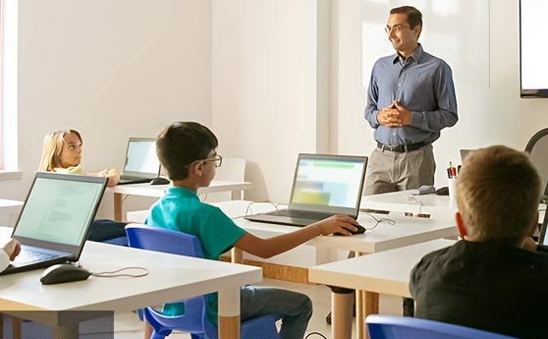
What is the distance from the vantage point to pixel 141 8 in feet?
19.7

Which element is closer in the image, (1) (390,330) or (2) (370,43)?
(1) (390,330)

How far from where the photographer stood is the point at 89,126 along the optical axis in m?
5.70

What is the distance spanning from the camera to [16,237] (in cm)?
254

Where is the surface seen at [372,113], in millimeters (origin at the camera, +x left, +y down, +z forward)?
(-572, -324, 4747)

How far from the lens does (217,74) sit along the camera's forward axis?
6.52 meters

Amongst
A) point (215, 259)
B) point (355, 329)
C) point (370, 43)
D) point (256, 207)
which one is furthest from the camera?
point (370, 43)

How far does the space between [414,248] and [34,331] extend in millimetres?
2498

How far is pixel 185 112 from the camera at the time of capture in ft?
20.8

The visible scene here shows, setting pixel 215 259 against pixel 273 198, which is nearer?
pixel 215 259

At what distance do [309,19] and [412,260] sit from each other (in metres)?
3.74

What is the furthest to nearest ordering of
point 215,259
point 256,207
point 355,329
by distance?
point 355,329 → point 256,207 → point 215,259

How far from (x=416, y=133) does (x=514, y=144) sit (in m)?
0.77

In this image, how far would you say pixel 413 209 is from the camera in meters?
3.54

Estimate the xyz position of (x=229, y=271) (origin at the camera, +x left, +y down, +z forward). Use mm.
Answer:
(118, 271, 2212)

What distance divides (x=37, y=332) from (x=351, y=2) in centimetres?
300

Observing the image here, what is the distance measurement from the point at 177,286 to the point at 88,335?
2419 mm

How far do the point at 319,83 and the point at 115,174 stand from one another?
166cm

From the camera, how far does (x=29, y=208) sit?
2.53 m

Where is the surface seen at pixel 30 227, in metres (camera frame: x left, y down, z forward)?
(0.72, 0.17, 2.50)

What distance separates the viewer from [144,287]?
2025mm

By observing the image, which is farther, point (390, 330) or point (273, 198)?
point (273, 198)

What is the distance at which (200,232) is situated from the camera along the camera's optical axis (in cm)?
261
